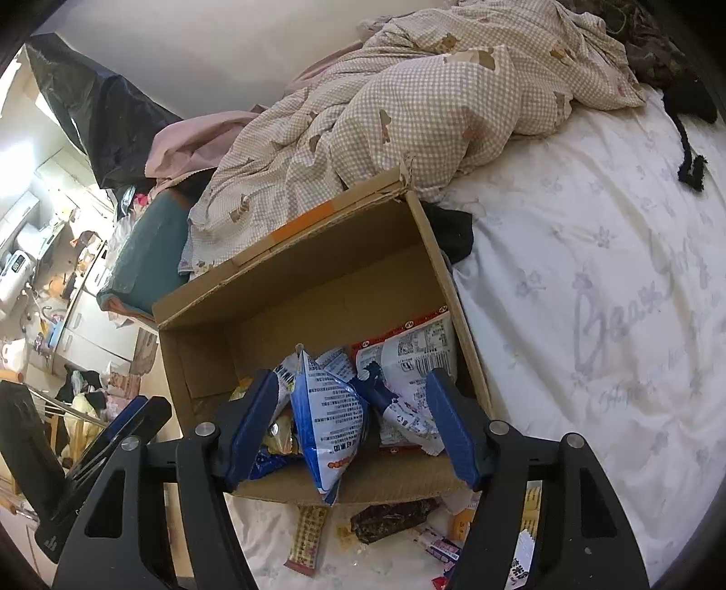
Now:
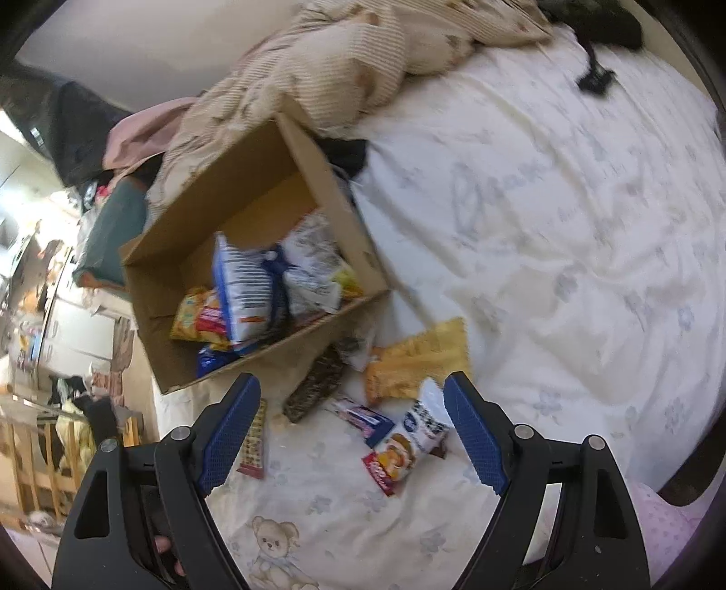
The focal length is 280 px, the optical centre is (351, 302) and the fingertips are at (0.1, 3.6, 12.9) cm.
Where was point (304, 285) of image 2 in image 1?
[408, 427]
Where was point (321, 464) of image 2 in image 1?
[385, 579]
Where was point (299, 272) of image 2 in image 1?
[402, 405]
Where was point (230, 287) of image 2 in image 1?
[317, 425]
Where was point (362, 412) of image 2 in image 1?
[445, 548]
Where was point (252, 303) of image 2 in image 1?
[342, 444]
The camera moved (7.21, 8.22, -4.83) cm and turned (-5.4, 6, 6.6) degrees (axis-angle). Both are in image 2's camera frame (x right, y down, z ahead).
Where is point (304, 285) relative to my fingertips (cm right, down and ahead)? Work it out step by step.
In image 1: (408, 427)
Lens distortion: too large to triangulate
Depth by eye ≈ 24.3 cm
Right of the camera = (x - centre x) * depth / focal length = (304 - 351) * 24.3 / 280 = -4.1 cm
Down from the camera = (y - centre y) * depth / focal length = (285 - 302) * 24.3 / 280 = -1.5 cm
From the fingertips = (right, down, depth) - fingertips = (-4.1, -1.5, 24.3) - (0.1, 3.6, 12.9) = (-4.2, -5.1, 11.4) cm
Between the fingers? no
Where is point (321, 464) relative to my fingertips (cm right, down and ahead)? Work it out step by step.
In image 1: (385, 579)
Lens distortion: too large to triangulate
Depth by eye ≈ 23.7 cm
Right of the camera ≈ -2.9 cm
Down from the camera ≈ 15.7 cm
From the fingertips = (right, down, depth) - fingertips = (-2.9, 15.7, 23.7) - (0.1, 3.6, 12.9) = (-3.0, 12.1, 10.8) cm
Between the fingers? no
